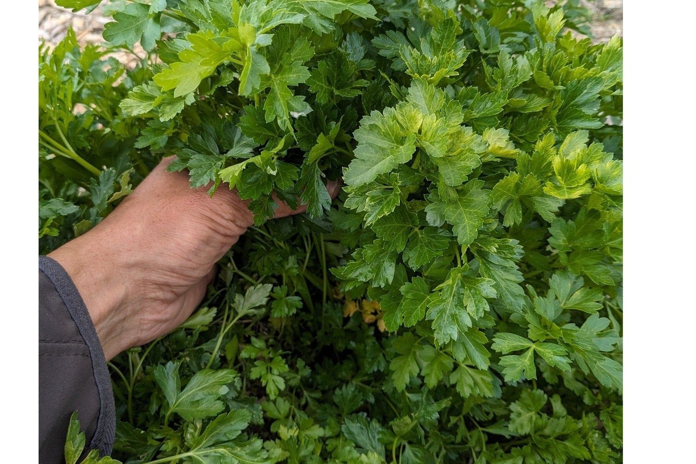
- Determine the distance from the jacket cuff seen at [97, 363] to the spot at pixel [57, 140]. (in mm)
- 147 millimetres
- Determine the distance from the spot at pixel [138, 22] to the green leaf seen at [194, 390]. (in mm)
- 211 millimetres
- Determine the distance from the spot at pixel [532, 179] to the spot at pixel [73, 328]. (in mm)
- 254 millimetres
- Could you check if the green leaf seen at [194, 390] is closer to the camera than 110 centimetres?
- yes
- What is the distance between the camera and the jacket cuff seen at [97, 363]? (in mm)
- 456 millimetres
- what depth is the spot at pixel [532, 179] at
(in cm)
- 41 centimetres
